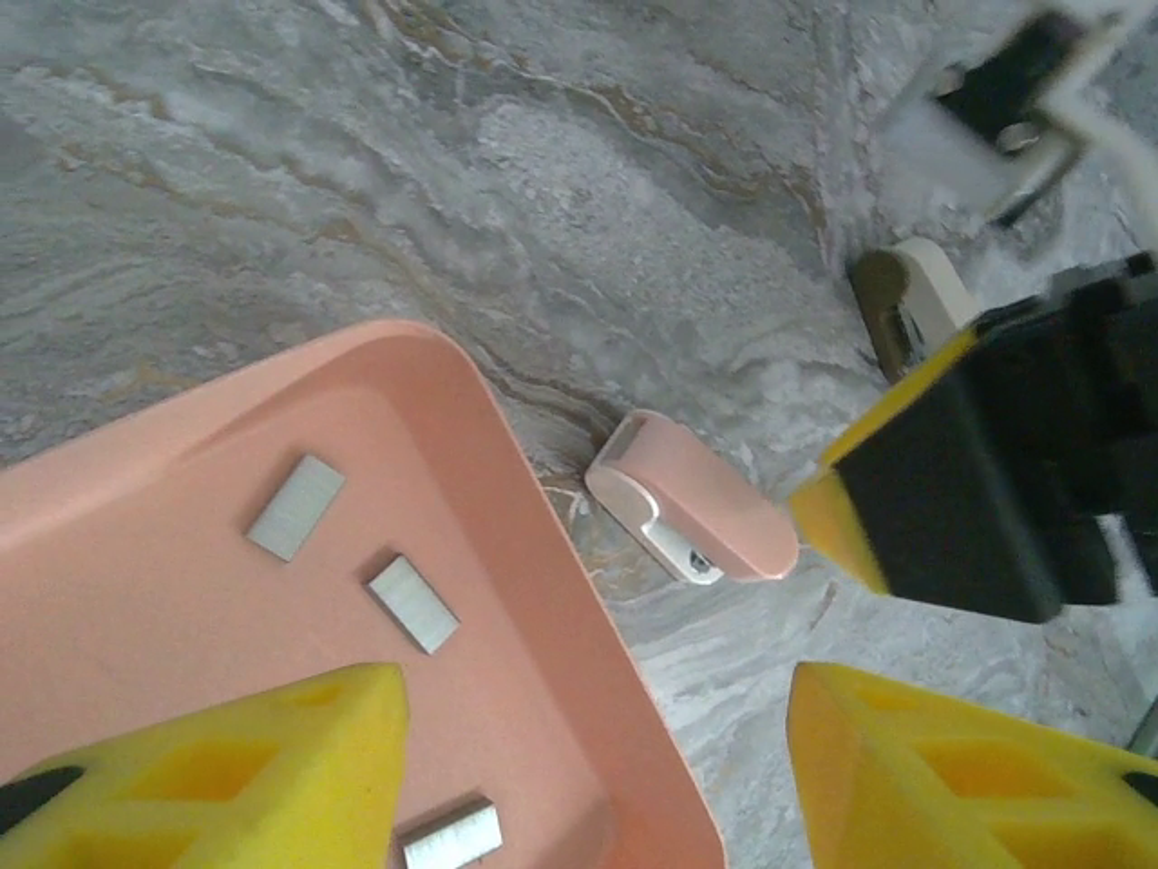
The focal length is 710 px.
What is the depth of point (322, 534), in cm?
18.5
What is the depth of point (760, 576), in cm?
22.1
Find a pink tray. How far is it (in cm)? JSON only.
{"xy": [109, 600], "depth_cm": 15.9}
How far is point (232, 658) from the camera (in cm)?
17.1
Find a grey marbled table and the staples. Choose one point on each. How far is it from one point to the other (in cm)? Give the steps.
Grey marbled table: at (364, 218), depth: about 20.3 cm
Staples: at (413, 603), depth: about 19.1 cm
Difference in the image plane: about 10.9 cm
Depth difference = 20.3 - 19.1 = 1.2 cm
Distance = sqrt(difference in the image plane^2 + depth difference^2) = sqrt(10.9^2 + 1.2^2) = 11.0 cm
